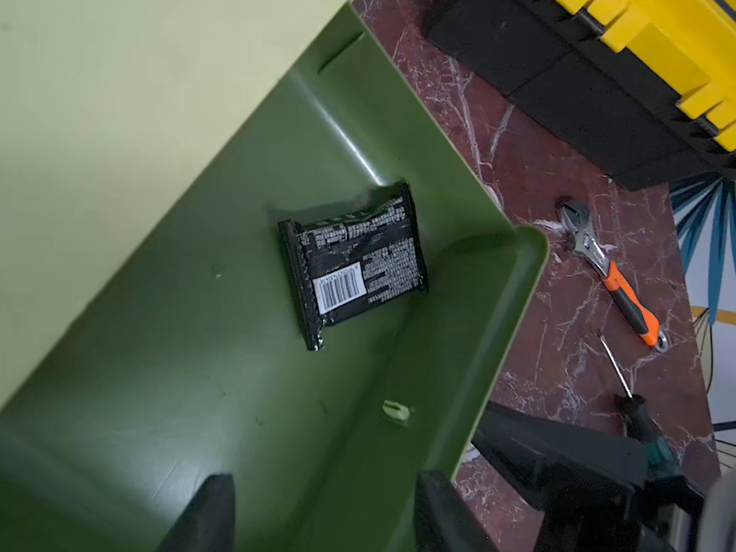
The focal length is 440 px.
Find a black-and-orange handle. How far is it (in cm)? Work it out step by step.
Pixel: (617, 284)
Endpoints: (607, 274), (657, 340)
Span in the image = √((657 - 607)² + (340 - 274)²) = 83 px
Actual span ≈ 9.5 cm
Distance from the camera = focal length · actual span / span in the image = 440 · 9.5 / 83 = 50.4 cm
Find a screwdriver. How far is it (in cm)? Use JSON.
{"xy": [634, 408], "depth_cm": 45.0}
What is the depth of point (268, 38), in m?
0.126
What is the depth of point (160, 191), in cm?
10.7
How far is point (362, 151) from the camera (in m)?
0.217
